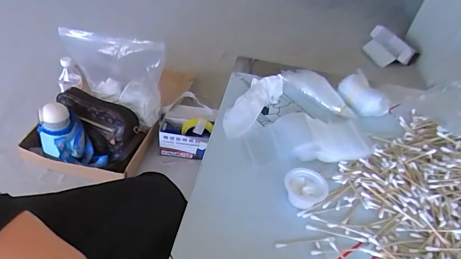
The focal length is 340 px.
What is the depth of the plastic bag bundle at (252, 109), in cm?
55.5
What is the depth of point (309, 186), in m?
0.429
